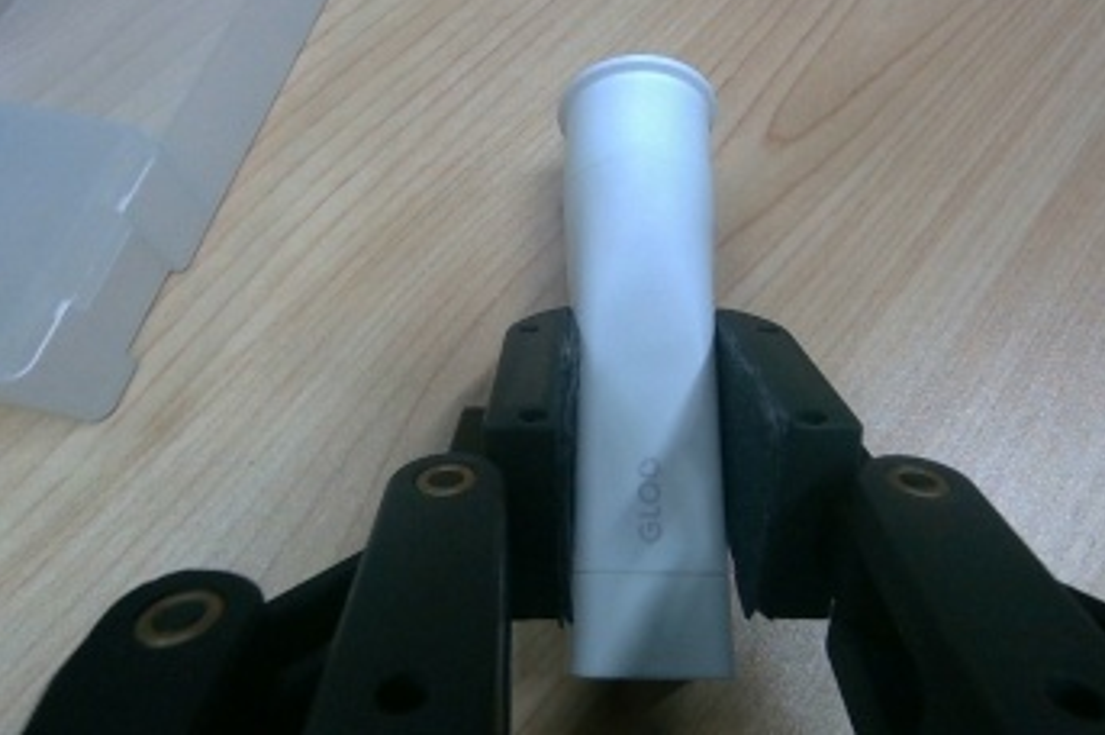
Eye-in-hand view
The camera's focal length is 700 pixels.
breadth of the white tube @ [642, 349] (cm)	1.7
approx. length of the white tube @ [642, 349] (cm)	8.2
